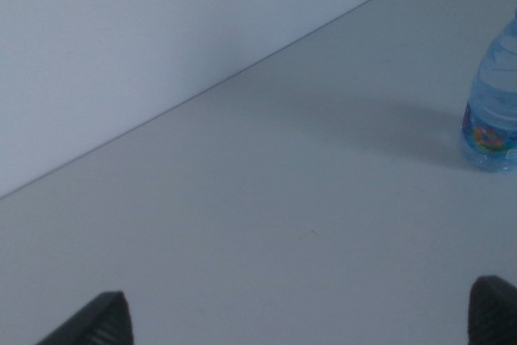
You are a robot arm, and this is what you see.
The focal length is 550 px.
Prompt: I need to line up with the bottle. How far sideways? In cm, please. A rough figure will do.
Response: right by 17 centimeters

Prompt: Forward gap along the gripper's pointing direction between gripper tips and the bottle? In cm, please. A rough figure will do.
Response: ~32 centimeters

